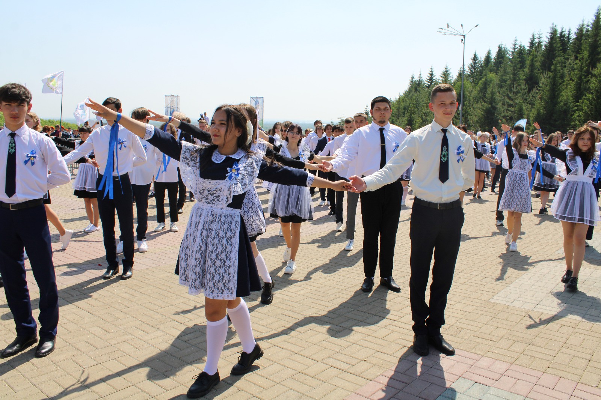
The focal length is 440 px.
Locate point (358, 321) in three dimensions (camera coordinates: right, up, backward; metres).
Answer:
(0.64, -1.33, -4.78)

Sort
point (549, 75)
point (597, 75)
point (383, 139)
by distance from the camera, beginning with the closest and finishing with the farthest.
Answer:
point (383, 139) < point (597, 75) < point (549, 75)

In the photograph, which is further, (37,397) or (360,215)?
(360,215)

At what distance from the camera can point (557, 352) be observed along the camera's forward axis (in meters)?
4.06

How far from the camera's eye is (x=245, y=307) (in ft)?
12.1

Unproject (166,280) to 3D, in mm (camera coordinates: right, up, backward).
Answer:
(-1915, -1147, -6227)

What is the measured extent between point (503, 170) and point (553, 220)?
2060 millimetres

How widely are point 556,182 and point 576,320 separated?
9.46 m

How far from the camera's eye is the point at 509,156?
884 centimetres

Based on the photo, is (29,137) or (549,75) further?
(549,75)

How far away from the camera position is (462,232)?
995 centimetres

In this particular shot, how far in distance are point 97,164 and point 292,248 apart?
3.20m

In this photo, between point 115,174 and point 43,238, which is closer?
point 43,238

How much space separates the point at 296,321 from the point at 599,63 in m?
55.2

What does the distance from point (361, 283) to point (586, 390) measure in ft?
10.2

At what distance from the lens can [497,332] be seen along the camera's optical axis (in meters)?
4.50

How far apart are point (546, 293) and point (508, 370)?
2.51m

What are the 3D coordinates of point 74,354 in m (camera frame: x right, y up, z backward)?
(-2.06, -1.42, -3.98)

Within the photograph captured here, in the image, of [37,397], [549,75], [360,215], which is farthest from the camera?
[549,75]

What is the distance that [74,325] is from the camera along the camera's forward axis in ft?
15.2

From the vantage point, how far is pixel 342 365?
3.81 m

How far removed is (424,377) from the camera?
142 inches

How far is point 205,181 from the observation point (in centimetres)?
337
